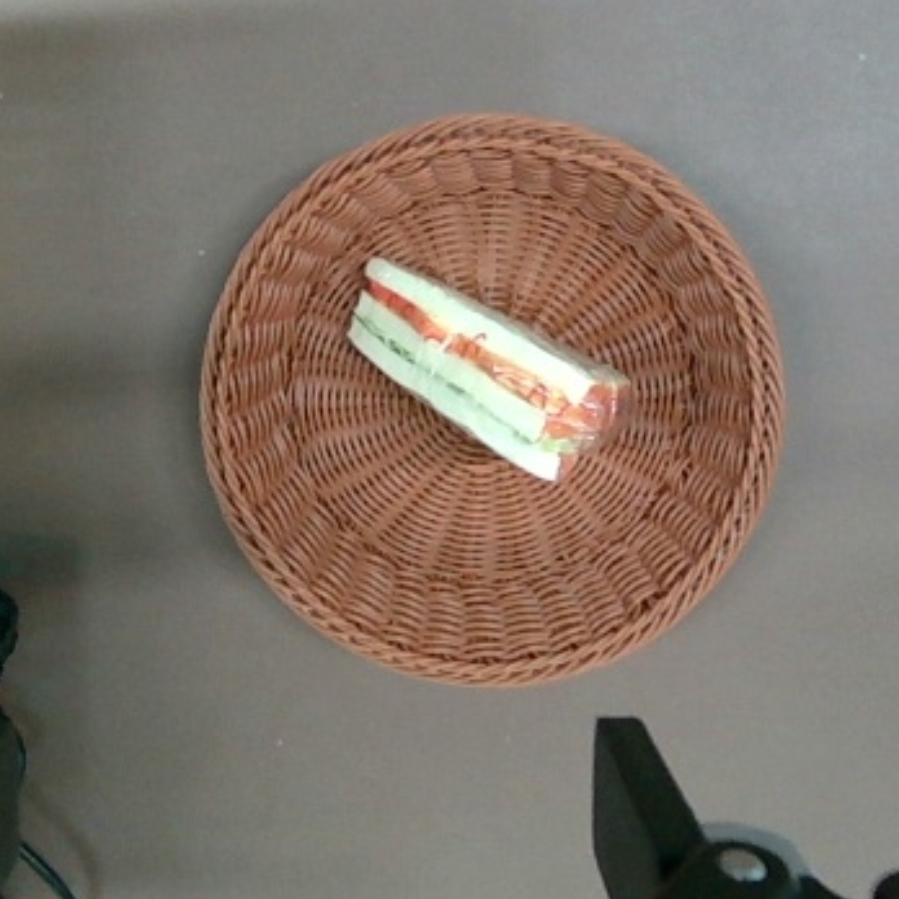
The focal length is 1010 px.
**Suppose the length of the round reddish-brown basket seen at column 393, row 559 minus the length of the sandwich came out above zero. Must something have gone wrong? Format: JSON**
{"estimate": "no"}

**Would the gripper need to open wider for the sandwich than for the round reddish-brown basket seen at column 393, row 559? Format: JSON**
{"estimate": "no"}

